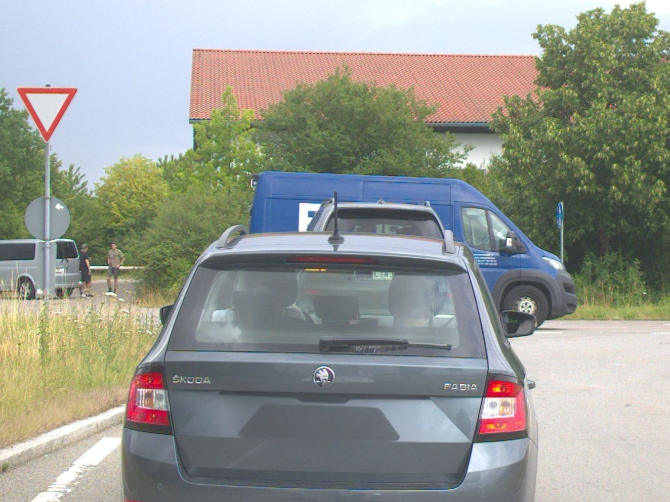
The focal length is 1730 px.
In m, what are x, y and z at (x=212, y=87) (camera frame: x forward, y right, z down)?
(66.36, -4.67, -6.20)

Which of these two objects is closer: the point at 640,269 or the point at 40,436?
the point at 40,436

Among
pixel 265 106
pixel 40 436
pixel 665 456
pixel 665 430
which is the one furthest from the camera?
pixel 265 106

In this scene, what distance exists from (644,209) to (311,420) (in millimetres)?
40815

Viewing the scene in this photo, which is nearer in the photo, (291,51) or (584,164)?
(584,164)

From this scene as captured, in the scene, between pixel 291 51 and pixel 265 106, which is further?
pixel 291 51

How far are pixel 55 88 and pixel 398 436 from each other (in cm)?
1774

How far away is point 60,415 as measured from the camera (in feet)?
38.4

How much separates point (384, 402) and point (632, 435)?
7.26 metres

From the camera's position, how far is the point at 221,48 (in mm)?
74736

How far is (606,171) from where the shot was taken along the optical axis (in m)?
44.9

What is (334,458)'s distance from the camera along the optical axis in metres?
6.07

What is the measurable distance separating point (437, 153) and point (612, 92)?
300 inches

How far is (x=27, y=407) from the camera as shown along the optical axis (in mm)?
12095

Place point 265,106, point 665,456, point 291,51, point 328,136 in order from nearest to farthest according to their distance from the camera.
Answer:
point 665,456
point 328,136
point 265,106
point 291,51

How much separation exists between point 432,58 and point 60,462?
212 ft

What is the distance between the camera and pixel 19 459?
33.2 feet

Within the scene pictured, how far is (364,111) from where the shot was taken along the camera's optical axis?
5294 cm

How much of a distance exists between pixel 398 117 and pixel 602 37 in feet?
27.2

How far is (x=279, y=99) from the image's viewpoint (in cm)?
6475

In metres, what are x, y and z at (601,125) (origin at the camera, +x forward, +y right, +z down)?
(44.71, 6.90, -3.22)

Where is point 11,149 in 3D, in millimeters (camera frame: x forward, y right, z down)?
(60700, -11258, -3528)

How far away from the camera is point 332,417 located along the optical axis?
6133mm
